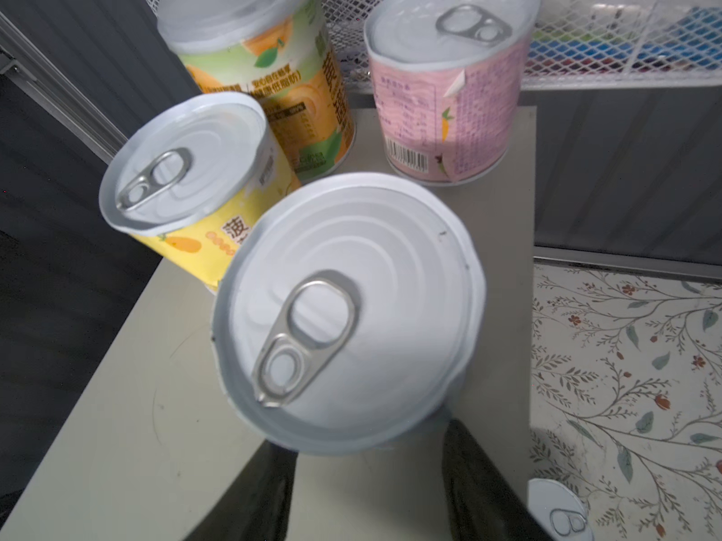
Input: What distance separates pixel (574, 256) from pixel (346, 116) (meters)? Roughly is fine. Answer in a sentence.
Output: A string stretched from pixel (574, 256) to pixel (346, 116) would measure 0.48 m.
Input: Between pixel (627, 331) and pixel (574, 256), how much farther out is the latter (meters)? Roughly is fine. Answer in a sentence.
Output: Taking pixel (627, 331) as the reference, pixel (574, 256) is farther away by 0.07 m.
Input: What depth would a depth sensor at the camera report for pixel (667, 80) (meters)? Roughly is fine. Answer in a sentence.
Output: From where the picture was taken, pixel (667, 80) is about 0.17 m away.
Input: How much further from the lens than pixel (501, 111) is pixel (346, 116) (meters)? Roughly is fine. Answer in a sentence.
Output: The front-to-back separation from pixel (501, 111) back to pixel (346, 116) is 0.05 m.
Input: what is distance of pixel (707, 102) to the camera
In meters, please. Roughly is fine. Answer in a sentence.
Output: The image puts pixel (707, 102) at a depth of 0.28 m.
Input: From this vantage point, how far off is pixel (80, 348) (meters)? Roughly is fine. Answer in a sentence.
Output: Looking through the camera, pixel (80, 348) is about 0.61 m away.
